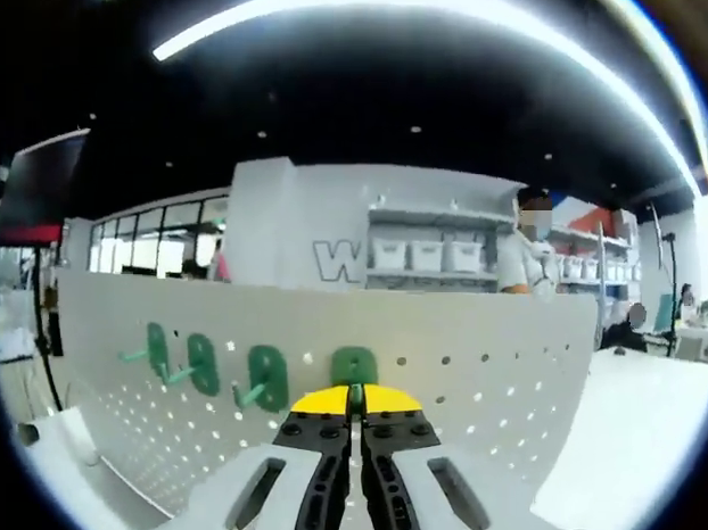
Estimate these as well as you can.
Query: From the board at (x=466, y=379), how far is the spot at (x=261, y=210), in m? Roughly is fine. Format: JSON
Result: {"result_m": 2.8}
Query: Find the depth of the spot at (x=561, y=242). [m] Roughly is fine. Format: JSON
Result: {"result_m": 2.2}
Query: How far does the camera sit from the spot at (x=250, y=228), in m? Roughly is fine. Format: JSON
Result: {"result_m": 2.5}
